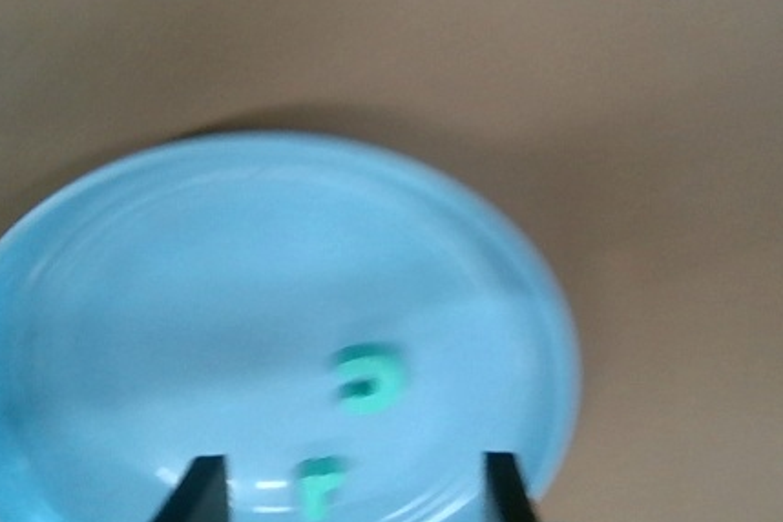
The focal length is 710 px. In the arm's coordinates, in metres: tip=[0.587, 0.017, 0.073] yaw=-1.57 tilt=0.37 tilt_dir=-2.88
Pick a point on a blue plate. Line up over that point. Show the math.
Blue plate: at (300, 305)
Where the gripper would land: (345, 310)
Offset right in the picture ≈ -0.014 m
Offset up in the picture ≈ 0.003 m
Picture right, in the arm's axes = (cos(yaw), sin(yaw)) = (cos(-1.57), sin(-1.57)) = (0.001, -1.000)
Picture up, in the arm's axes = (-sin(yaw), cos(yaw)) = (1.000, 0.001)
Move = offset right × picture right + offset up × picture up = -0.014 × (0.001, -1.000) + 0.003 × (1.000, 0.001) = (0.003, 0.014) m
New position = tip + move = (0.587, 0.017) + (0.003, 0.014) = (0.590, 0.031) m
Distance to move = √(0.003² + 0.014²) = 0.014 m
Lined up already (within 0.02 m)? 0.014 < 0.02, so yes
